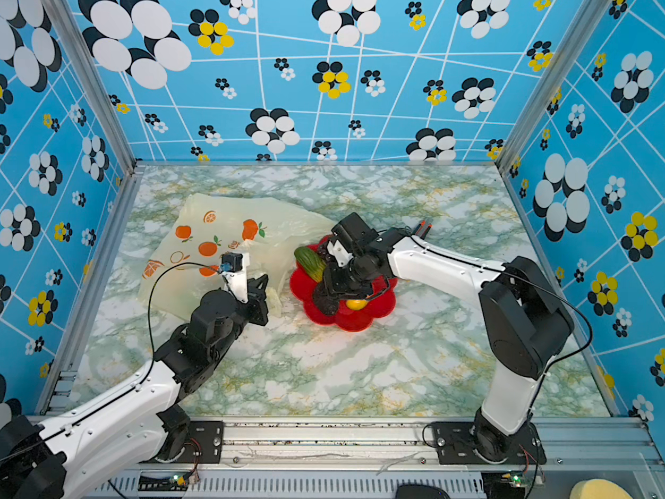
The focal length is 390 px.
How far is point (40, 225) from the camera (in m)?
0.85
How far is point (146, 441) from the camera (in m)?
0.60
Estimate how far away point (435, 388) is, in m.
0.82
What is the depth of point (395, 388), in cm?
81.9
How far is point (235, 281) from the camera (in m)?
0.72
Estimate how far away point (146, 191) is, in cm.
116.8
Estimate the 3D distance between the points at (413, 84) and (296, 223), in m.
0.50
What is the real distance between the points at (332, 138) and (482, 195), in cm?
47.3
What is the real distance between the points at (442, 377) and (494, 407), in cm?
20.6
